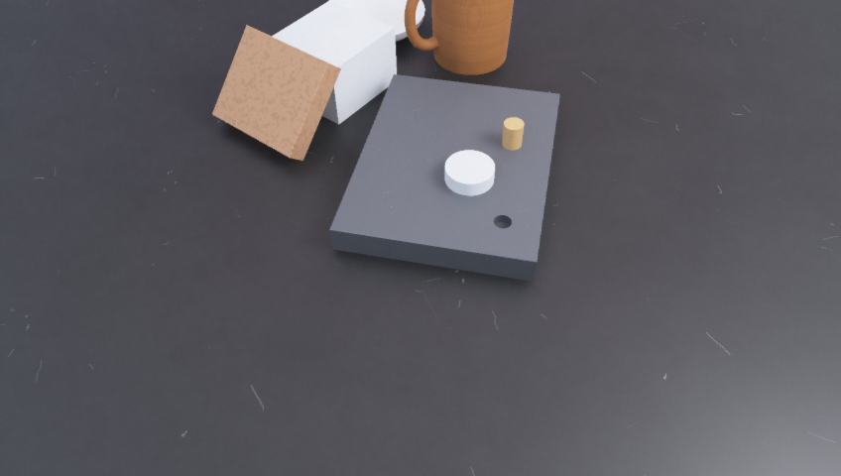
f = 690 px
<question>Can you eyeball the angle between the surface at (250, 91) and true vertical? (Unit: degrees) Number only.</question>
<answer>44</answer>
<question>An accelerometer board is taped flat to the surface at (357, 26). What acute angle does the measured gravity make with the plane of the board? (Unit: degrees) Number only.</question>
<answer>90</answer>
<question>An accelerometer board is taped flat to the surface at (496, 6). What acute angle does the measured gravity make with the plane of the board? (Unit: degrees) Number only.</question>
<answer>1</answer>
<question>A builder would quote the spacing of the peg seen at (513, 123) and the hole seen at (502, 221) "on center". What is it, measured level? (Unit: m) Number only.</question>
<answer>0.085</answer>
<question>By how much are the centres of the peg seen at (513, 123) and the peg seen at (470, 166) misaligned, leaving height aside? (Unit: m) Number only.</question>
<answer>0.052</answer>
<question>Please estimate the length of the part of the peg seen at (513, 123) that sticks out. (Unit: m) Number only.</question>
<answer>0.020</answer>
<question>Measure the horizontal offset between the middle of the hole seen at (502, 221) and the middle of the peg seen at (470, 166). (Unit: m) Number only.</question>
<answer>0.049</answer>
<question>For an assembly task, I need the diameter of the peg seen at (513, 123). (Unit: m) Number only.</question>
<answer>0.015</answer>
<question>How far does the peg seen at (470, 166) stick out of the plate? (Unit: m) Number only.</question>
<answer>0.012</answer>
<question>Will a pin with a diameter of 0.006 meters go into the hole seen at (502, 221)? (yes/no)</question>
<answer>yes</answer>
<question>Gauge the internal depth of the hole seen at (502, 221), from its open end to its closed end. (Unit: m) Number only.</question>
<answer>0.007</answer>
